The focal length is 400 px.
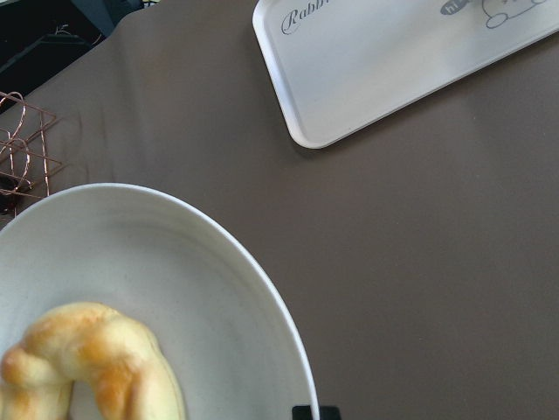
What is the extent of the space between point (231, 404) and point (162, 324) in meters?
0.051

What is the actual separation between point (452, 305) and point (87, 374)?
297mm

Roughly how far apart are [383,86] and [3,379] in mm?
391

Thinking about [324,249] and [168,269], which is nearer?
[168,269]

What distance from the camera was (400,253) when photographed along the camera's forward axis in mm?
386

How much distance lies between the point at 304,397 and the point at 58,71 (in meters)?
0.739

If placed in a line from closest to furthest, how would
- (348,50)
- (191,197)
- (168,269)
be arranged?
1. (168,269)
2. (348,50)
3. (191,197)

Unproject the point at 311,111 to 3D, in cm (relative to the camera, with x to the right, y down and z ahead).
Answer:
(3.4, -10.9, 45.3)

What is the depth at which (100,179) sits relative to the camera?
23.30 inches

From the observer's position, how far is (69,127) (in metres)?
0.646

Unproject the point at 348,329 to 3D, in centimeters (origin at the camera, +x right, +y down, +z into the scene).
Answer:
(6.6, 11.8, 39.5)

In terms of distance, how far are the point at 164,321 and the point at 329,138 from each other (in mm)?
291

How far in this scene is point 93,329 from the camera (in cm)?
19.0

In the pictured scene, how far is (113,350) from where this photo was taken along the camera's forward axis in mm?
182

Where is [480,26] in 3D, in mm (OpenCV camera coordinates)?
(192, -175, 387)

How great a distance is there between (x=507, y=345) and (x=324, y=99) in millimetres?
295

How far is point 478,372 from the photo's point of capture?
34.1 centimetres

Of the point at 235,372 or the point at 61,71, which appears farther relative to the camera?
the point at 61,71

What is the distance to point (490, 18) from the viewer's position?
38.4 cm

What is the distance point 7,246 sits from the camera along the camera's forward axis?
19.7 cm

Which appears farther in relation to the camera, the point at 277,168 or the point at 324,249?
the point at 277,168

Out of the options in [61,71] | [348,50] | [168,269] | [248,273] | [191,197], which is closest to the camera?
[248,273]

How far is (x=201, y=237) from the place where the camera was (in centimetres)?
18.8
